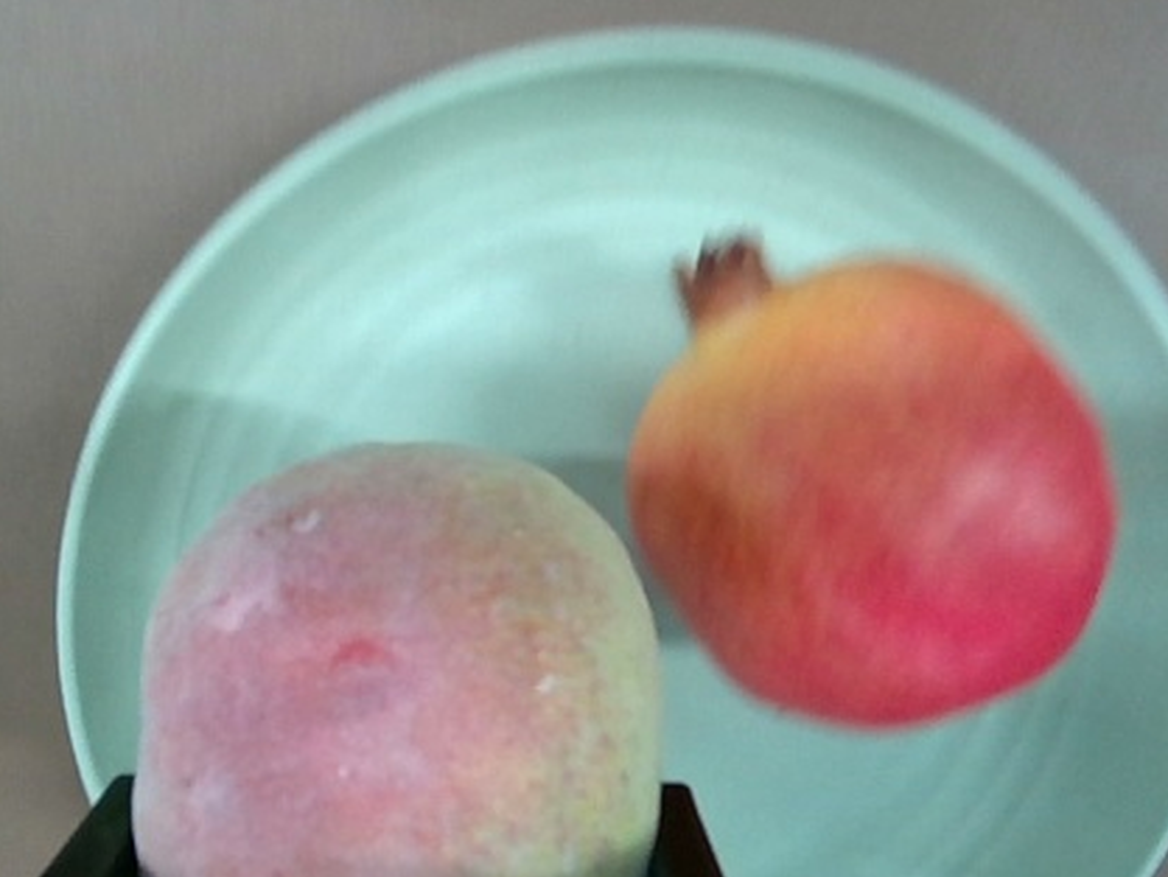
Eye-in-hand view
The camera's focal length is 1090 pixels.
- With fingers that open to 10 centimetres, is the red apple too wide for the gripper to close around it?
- No.
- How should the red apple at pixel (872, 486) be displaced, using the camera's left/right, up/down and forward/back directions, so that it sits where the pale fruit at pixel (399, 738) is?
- Left 6.4 centimetres / down 2.5 centimetres / back 3.9 centimetres.
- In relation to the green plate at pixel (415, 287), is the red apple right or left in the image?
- Right.
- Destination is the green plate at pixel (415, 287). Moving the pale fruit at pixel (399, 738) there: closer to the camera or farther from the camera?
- Farther.
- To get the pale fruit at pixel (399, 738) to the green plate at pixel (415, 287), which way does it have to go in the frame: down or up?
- Up.
